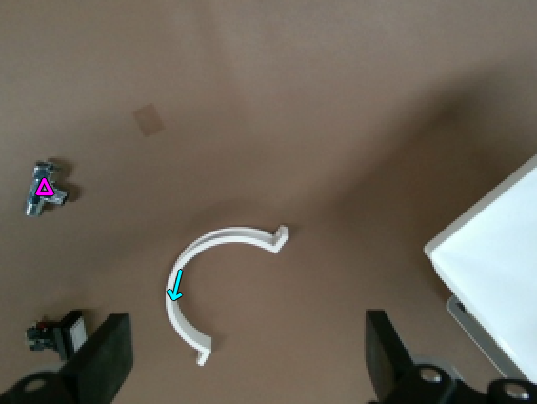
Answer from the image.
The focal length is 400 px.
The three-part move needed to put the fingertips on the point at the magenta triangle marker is 9.0 inches to the left, 0.9 inches up and 9.6 inches forward.
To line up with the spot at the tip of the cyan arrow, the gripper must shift left.
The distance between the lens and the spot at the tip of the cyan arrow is 18.0 inches.
